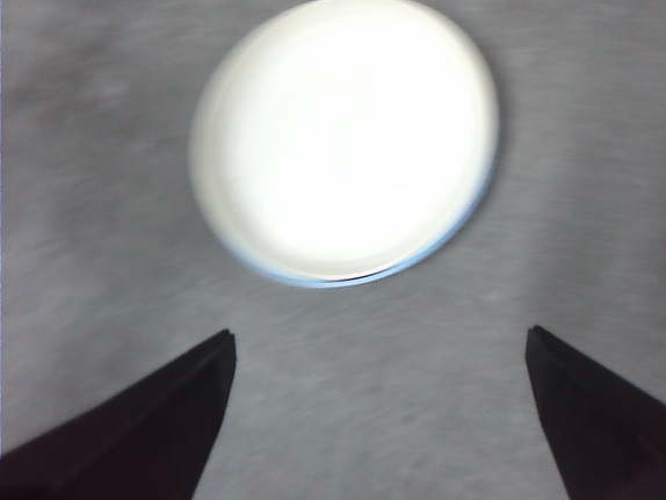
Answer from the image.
Check the distance from my fingertips to the white plate near column 342, row 135. (Unit: meters) Use a full sentence.
From the fingertips, the distance to the white plate near column 342, row 135 comes to 0.277 m.
